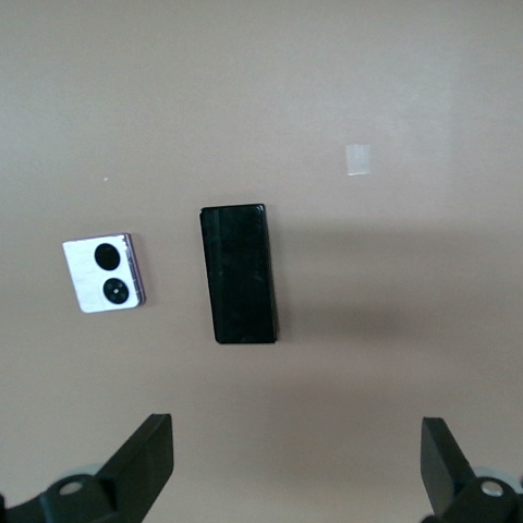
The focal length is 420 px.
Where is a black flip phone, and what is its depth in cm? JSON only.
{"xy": [235, 229], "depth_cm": 45.9}
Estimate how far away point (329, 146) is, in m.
0.435
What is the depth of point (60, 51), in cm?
44.2
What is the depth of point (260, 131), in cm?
43.9
